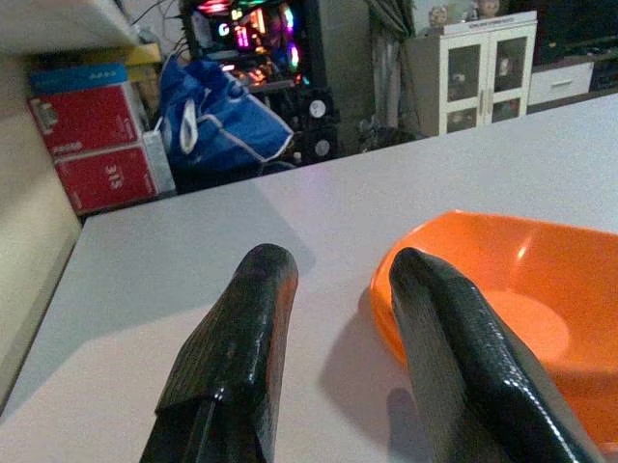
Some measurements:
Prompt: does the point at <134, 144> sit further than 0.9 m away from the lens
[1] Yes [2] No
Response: 2

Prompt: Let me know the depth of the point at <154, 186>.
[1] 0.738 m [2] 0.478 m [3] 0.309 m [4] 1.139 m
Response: 1

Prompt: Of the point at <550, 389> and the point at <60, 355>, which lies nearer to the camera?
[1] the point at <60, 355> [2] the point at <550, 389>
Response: 2

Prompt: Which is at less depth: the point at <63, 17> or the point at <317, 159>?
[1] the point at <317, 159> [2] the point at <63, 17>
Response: 2

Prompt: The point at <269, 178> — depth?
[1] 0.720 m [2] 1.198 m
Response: 1

